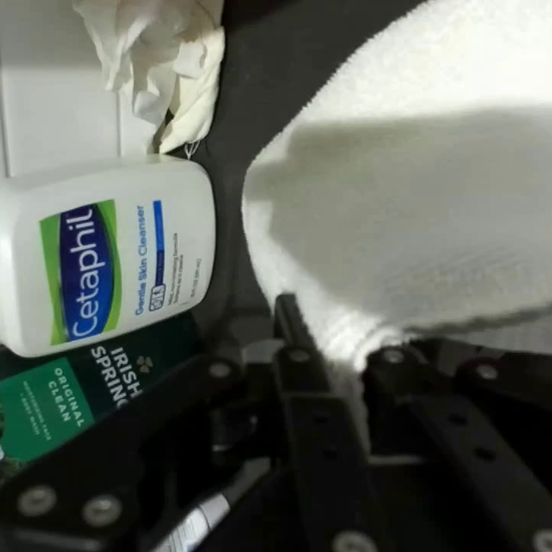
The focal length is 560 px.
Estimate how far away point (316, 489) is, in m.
0.078
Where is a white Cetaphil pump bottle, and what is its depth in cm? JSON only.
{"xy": [82, 263], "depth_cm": 29.4}
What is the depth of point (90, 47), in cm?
32.1
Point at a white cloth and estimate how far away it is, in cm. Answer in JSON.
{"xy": [157, 37], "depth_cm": 28.6}
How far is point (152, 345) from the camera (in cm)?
36.4
